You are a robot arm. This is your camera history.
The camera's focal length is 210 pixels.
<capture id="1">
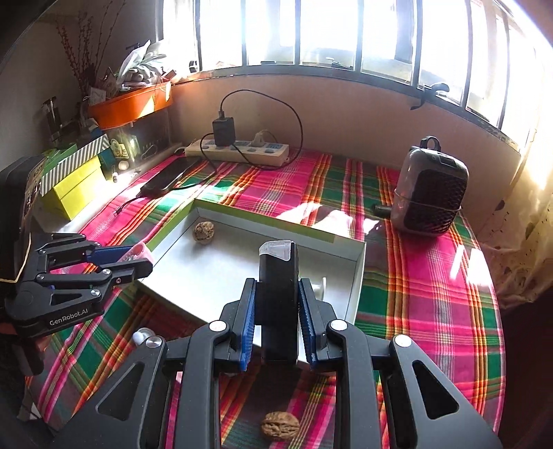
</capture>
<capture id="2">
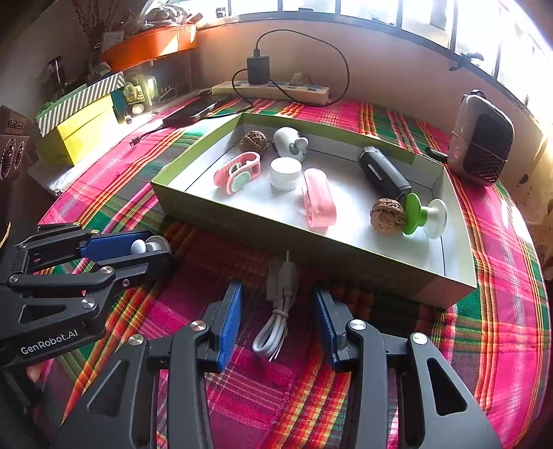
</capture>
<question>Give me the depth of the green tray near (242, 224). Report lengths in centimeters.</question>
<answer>12.9</answer>
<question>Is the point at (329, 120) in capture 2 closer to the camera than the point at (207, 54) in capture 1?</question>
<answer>Yes.</answer>
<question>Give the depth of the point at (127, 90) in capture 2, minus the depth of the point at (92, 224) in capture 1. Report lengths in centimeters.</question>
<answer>6.0</answer>
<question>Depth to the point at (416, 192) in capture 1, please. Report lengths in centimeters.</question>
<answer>23.6</answer>
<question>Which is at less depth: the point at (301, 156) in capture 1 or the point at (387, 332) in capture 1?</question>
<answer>point at (387, 332) in capture 1</answer>
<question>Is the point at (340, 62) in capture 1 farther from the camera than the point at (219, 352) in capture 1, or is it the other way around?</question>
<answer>point at (340, 62) in capture 1</answer>
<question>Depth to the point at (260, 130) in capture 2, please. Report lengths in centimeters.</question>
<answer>23.0</answer>
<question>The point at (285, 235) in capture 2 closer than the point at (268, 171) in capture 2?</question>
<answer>Yes.</answer>
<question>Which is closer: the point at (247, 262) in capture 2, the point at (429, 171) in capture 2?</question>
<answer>point at (247, 262) in capture 2</answer>
